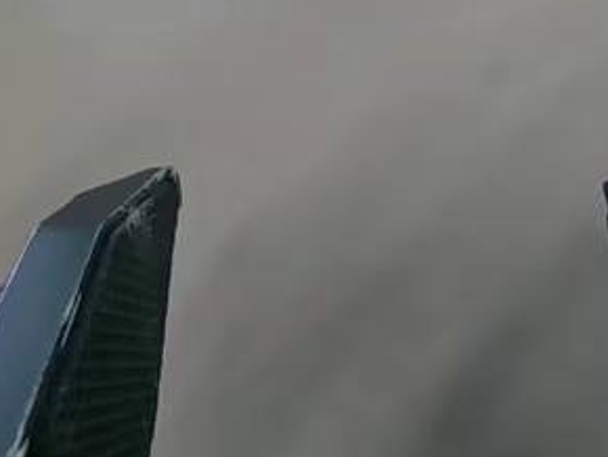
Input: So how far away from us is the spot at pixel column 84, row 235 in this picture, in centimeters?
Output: 7.5 cm
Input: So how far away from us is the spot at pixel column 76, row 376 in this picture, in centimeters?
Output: 6.6 cm
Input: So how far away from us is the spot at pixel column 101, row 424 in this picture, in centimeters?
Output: 7.2 cm
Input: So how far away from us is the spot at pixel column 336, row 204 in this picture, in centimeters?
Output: 12.9 cm
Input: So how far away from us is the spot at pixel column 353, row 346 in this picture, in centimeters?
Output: 11.7 cm
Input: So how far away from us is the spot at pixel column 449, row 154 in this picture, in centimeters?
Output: 13.2 cm
